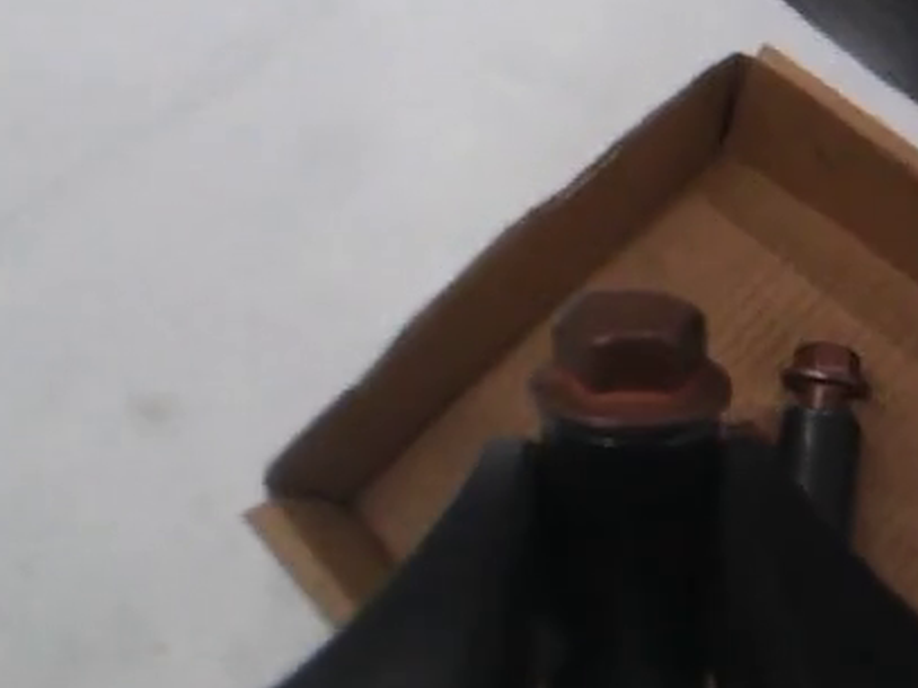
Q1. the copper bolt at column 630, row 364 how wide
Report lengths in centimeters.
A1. 1.5 centimeters

